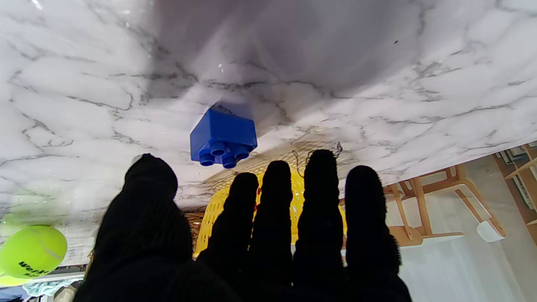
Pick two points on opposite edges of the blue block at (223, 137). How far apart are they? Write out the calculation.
Actual span: about 3.2 cm
Opposite edges: (217, 163), (230, 114)
Apparent span = sqrt((230 - 217)^2 + (163 - 114)^2) = 51 px
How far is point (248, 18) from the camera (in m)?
0.09
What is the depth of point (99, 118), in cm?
12.4
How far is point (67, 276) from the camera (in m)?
1.42
